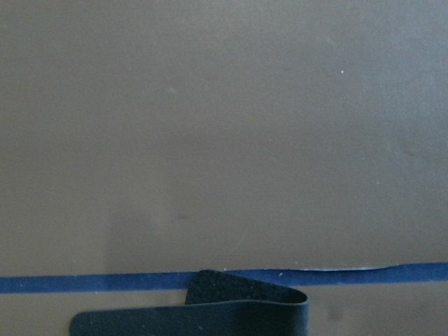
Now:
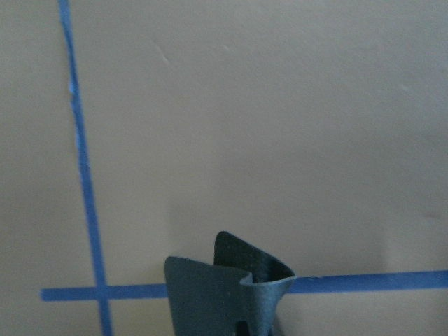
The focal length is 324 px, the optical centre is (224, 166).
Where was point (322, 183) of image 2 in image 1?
[3, 111]
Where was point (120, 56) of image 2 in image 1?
out of view
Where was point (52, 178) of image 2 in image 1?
out of view
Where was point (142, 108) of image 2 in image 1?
out of view
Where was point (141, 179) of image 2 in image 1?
out of view
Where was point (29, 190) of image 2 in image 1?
out of view
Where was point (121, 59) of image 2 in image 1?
out of view
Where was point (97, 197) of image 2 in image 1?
out of view
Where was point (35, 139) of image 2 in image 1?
out of view
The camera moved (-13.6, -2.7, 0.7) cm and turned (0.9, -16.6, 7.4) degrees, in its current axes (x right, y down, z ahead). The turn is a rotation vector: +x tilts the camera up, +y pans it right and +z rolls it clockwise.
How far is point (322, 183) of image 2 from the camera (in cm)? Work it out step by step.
Same point in image 1: (3, 111)
Lens distortion: small
Without the rotation = (3, 111) rotated by (-0.9, 16.6, -7.4) degrees = (117, 143)
Shift in x = 117 - 322 = -205 px
Pixels from centre = 117 - 224 = -107 px
Depth = (focal length × move right - pixels from centre × move ahead) / shift = (324 × (-13.6) - (-107) × 0.7) / (-205) = (-4406.4 - (-74.9)) / (-205) = -4331.5 / (-205) = 21.1 cm
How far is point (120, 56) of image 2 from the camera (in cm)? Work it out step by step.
Same point in image 1: out of view, so can't triangulate
Depth by eye ≈ 25.5 cm
